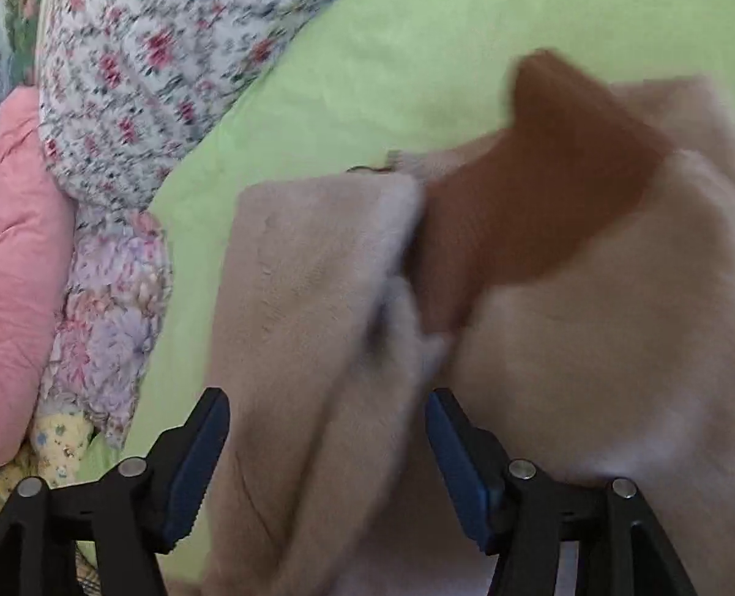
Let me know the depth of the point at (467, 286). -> 14.2 cm
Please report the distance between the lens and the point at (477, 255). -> 14.3 cm
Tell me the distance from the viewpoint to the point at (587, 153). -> 11.0 cm
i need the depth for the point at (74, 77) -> 31.8 cm
